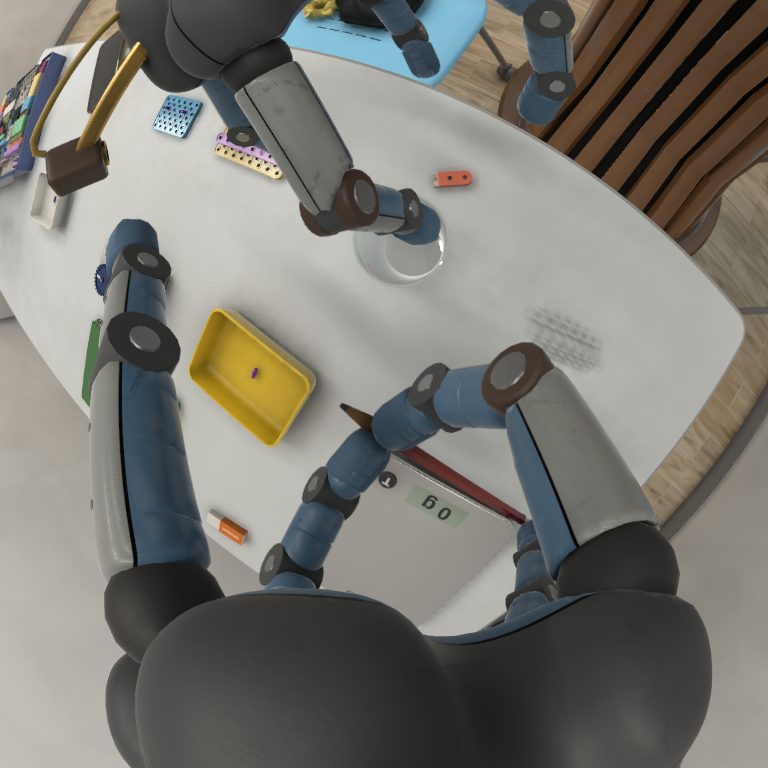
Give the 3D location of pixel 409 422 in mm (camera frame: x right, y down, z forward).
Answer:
(10, 14, 135)

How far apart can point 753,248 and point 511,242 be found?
4.133ft

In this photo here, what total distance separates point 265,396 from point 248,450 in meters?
0.08

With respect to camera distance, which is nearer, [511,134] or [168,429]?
[168,429]

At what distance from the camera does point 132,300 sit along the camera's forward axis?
0.08 metres

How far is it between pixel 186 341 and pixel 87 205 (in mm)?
316

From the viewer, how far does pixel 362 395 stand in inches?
13.28

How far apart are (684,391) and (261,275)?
42.8 centimetres

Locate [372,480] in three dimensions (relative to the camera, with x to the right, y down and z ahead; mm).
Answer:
(-5, 42, 154)

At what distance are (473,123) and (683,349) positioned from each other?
0.908 ft

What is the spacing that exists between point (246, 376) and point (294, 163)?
0.29m

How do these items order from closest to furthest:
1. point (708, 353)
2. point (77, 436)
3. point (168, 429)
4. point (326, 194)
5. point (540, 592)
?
point (168, 429), point (326, 194), point (540, 592), point (708, 353), point (77, 436)

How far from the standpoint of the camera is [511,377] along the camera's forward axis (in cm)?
9.2

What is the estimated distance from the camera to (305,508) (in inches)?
5.80

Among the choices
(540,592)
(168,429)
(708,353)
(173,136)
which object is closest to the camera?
(168,429)

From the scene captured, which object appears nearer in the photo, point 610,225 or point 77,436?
point 610,225

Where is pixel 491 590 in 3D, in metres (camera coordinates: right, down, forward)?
(0.127, 0.243, 0.364)

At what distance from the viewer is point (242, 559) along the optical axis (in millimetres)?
451

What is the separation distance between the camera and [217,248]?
335 millimetres

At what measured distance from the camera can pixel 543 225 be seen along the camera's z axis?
10.21 inches

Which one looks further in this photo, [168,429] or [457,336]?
[457,336]

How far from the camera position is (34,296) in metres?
0.46

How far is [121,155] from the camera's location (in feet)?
1.10
